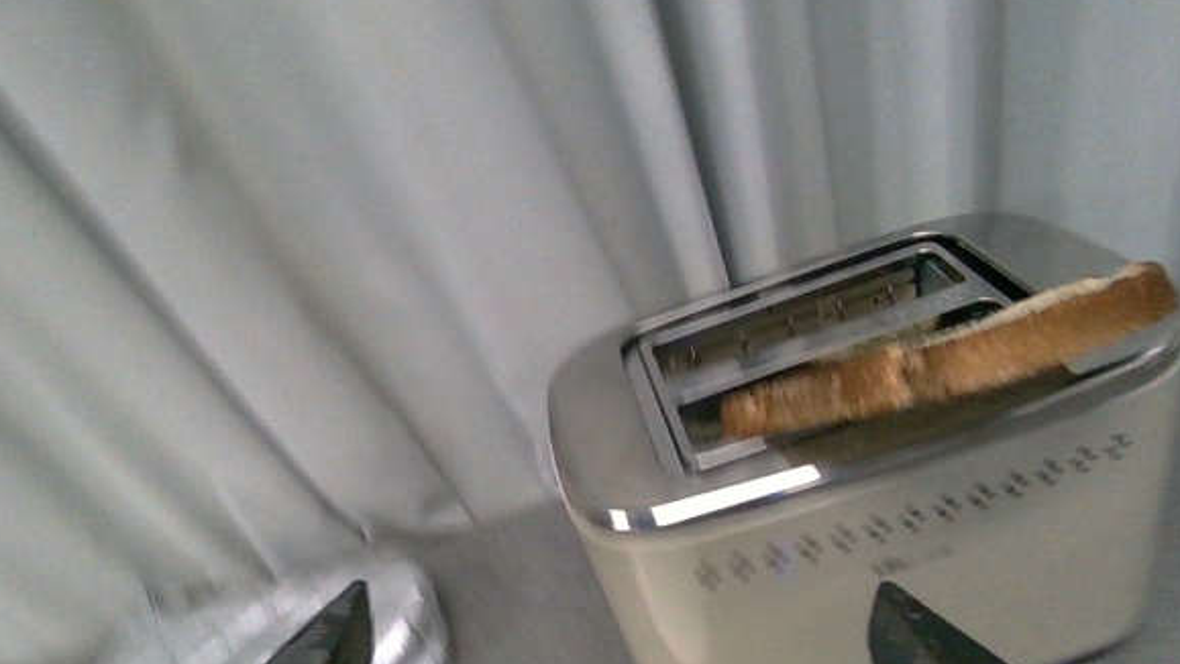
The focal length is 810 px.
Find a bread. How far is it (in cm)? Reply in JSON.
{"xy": [1060, 324], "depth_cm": 21.9}
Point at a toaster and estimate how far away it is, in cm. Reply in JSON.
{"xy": [1007, 504], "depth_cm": 32.2}
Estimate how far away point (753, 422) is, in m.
0.291
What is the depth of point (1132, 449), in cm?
31.2
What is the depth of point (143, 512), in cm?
58.4
